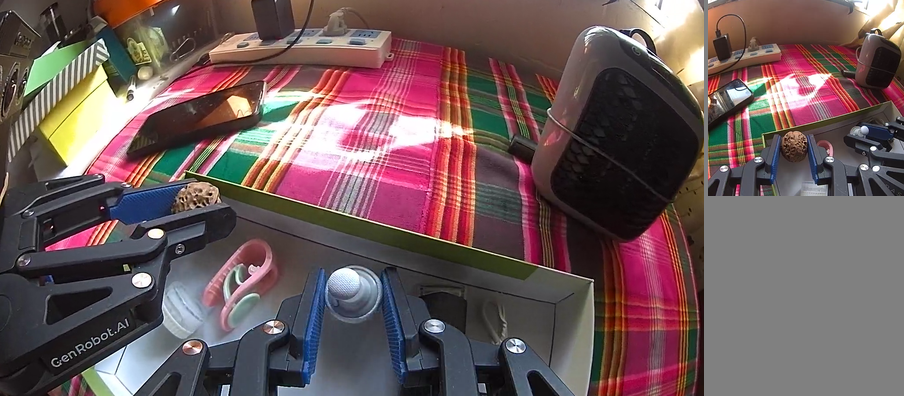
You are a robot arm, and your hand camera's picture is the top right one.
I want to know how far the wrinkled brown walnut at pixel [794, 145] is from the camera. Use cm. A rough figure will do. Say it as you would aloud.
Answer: ten centimetres
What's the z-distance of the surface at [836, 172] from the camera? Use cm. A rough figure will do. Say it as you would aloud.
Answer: six centimetres
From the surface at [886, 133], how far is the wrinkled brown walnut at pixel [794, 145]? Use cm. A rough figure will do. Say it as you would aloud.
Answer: twelve centimetres
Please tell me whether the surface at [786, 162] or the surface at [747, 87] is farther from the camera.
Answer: the surface at [747, 87]
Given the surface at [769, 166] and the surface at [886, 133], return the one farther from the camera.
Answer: the surface at [886, 133]
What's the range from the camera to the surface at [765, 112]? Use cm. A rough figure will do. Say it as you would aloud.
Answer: seventeen centimetres
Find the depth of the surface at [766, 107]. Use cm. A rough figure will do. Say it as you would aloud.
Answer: eighteen centimetres
